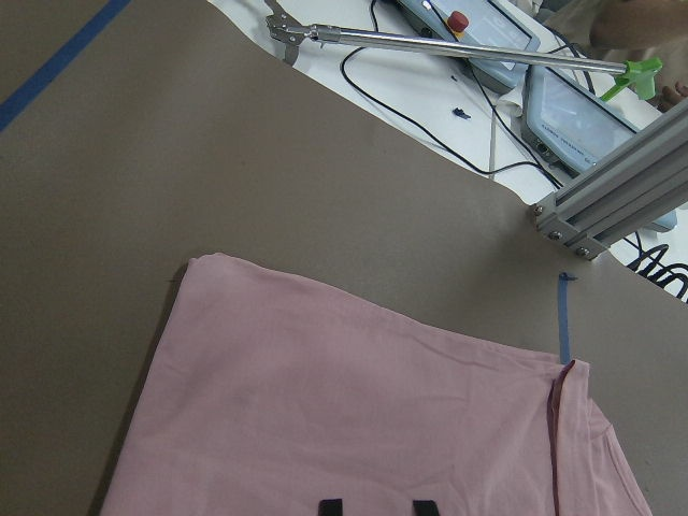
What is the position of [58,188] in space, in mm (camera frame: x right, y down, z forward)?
(-148, -37, 259)

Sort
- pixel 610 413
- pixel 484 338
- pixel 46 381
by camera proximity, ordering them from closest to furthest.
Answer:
1. pixel 46 381
2. pixel 484 338
3. pixel 610 413

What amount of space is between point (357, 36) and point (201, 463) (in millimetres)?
521

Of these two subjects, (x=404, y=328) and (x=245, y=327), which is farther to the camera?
(x=404, y=328)

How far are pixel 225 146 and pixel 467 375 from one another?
0.713 feet

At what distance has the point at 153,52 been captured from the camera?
0.334m

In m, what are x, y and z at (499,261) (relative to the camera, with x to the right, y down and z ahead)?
(0.124, 0.001, 0.401)

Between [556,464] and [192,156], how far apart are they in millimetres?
307

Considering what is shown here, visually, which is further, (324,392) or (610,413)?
(610,413)

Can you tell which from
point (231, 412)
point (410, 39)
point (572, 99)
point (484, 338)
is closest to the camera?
point (231, 412)

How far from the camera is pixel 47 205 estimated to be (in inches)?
9.92

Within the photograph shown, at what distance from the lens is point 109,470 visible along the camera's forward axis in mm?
211

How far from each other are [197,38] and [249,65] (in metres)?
0.041

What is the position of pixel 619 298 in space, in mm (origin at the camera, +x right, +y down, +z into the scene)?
(252, 34, 458)

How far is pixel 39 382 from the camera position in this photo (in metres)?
0.214

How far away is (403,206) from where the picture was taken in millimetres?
378

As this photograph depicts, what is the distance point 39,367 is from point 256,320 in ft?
0.339

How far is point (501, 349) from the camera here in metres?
0.355

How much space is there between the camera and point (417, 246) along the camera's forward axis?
0.365m

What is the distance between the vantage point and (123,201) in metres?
0.273

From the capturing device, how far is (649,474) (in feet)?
1.196

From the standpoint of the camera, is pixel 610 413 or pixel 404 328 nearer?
pixel 404 328

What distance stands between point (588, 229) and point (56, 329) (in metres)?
0.399
